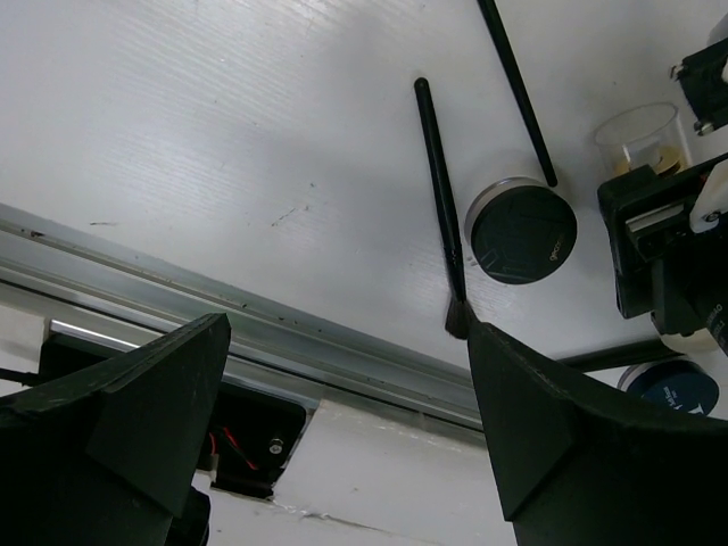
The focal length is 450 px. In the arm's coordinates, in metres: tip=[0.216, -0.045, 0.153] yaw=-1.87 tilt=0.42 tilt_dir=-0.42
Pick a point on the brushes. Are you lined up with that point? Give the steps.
Brushes: at (438, 195)
Spot straight below the gripper: (343, 198)
Offset right in the picture ≈ 0.059 m
Offset up in the picture ≈ 0.003 m
Picture right, in the arm's axes = (cos(yaw), sin(yaw)) = (cos(-1.87), sin(-1.87)) = (-0.295, -0.956)
Picture up, in the arm's axes = (-sin(yaw), cos(yaw)) = (0.956, -0.295)
Move = offset right × picture right + offset up × picture up = 0.059 × (-0.295, -0.956) + 0.003 × (0.956, -0.295) = (-0.015, -0.057) m
Target = tip + move = (0.216, -0.045) + (-0.015, -0.057) = (0.201, -0.102) m
Length of the move = √((-0.015)² + (-0.057)²) = 0.059 m
Lined up (within 0.02 m)? 0.059 ≥ 0.02, so no
